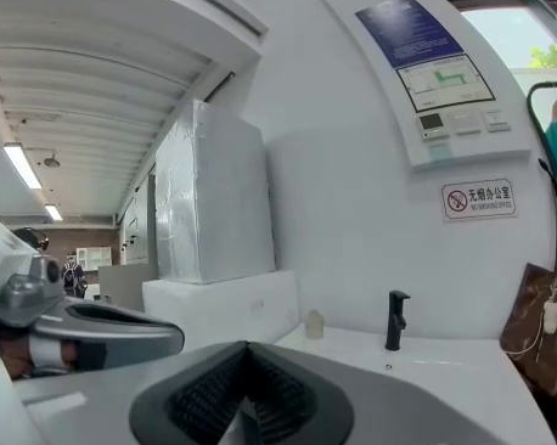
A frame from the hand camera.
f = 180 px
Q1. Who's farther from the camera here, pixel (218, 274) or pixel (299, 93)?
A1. Pixel (299, 93)

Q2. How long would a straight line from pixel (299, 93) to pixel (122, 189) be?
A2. 2814 mm

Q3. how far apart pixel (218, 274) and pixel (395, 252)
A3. 519 mm

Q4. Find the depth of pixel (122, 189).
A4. 2162 mm

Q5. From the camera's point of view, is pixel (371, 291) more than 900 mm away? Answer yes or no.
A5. No

